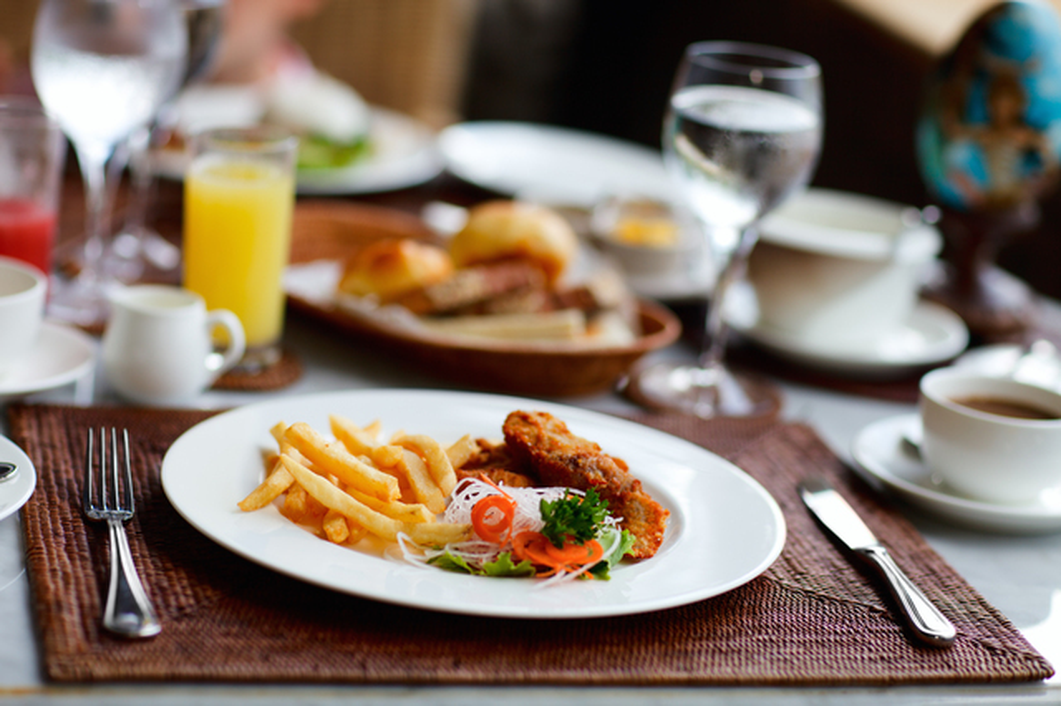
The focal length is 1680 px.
width (the wine glass at (731, 191)) (cm): 7.5
far object the woven placemat at (441, 645) vs the white saucer at (876, 353): white saucer
max dimension of the woven placemat at (441, 645) (cm): 41.3
physical length of the white saucer at (876, 353) (cm): 14.5
the wine glass at (731, 191) → the white saucer at (876, 353) length (cm): 18.0
the wooden bowl at (461, 353) observed depth (cm): 93.1
